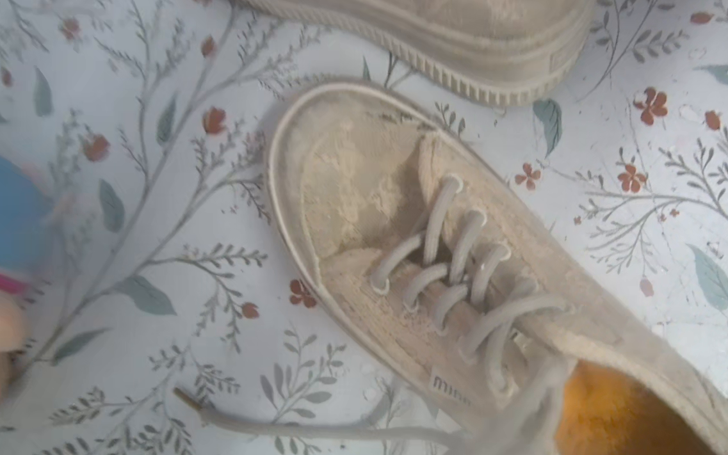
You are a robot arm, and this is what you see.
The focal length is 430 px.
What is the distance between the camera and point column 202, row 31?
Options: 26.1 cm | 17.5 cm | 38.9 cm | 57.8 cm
26.1 cm
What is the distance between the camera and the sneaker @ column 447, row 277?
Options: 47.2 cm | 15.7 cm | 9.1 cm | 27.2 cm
15.7 cm
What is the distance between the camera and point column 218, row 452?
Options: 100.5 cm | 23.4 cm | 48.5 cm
23.4 cm
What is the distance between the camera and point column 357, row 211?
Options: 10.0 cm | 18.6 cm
18.6 cm
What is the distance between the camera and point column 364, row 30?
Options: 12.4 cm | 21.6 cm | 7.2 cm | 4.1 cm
21.6 cm
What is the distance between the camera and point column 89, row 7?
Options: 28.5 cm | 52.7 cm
28.5 cm
